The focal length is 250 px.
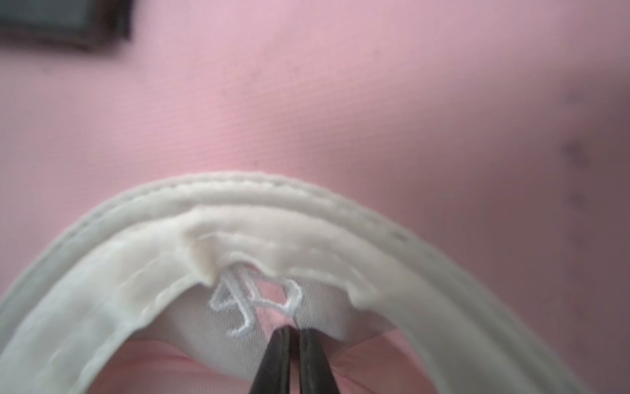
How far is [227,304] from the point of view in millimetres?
79

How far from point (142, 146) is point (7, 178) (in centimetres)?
2.8

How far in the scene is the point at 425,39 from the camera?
3.8 centimetres

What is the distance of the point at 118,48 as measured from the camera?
4.0 cm

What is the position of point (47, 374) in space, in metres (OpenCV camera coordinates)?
(-0.063, 0.039, 0.053)

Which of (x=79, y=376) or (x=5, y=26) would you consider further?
(x=79, y=376)

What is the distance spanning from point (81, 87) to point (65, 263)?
0.114ft

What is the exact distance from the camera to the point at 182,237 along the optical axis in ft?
0.164

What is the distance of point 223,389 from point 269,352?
3.9 centimetres

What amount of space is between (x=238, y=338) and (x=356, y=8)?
91 millimetres

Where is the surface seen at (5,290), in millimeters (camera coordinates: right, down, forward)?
(-68, 19, 48)

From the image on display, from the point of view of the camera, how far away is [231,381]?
0.091 meters

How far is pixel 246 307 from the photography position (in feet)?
0.263

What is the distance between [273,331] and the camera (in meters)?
0.083

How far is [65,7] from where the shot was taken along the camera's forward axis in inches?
1.40

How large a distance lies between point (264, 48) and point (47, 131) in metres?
0.043

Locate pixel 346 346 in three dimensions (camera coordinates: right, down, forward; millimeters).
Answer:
(10, 46, 84)

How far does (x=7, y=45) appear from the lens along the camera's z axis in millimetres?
39

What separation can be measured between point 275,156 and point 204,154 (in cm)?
1.3
